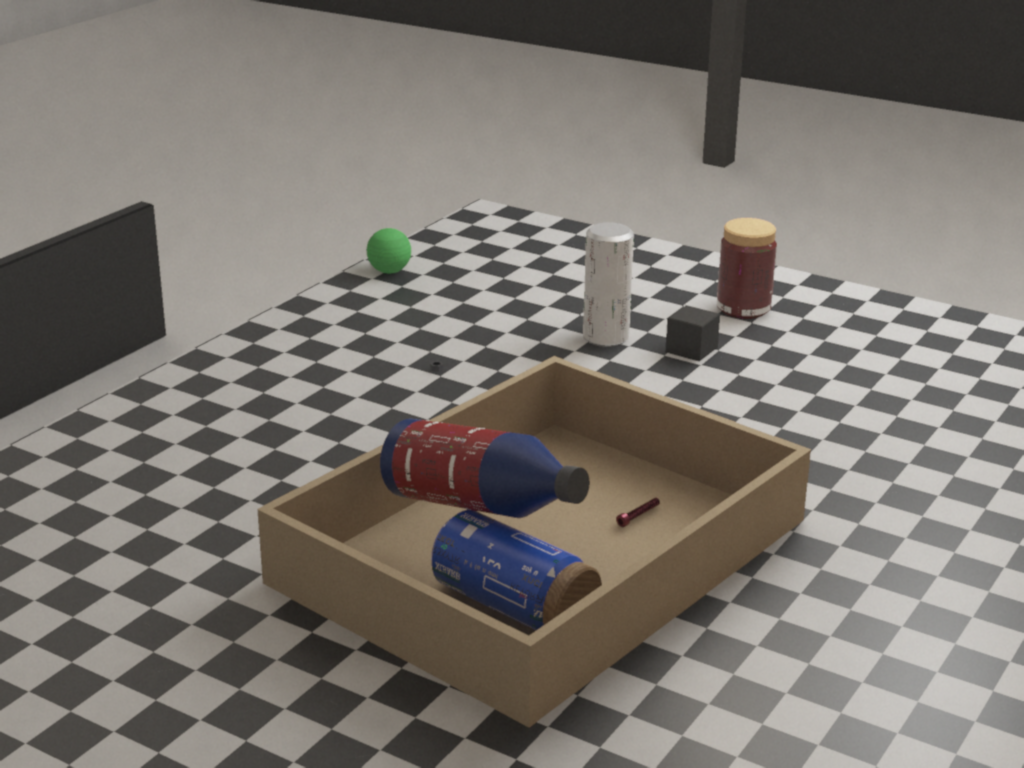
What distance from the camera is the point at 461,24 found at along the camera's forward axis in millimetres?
5567

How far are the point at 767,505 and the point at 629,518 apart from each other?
130 mm

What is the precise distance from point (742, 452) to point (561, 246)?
2.200 ft

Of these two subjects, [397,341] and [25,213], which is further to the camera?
[25,213]

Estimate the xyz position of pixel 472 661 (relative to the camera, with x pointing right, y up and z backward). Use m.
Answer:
(-0.030, -0.214, -1.237)

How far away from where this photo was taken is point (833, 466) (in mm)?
1585

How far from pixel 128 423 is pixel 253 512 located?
0.233 metres

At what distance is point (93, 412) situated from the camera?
1.675m

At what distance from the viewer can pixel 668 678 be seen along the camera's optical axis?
1275 millimetres

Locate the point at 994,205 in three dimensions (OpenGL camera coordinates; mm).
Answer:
(1221, 452, -4066)

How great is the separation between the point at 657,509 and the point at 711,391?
0.870ft

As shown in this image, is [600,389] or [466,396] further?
[466,396]

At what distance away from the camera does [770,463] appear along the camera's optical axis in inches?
58.44

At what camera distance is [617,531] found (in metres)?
1.467

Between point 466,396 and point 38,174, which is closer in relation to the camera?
point 466,396

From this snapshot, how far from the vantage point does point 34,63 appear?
5189 mm

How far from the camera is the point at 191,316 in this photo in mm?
3409
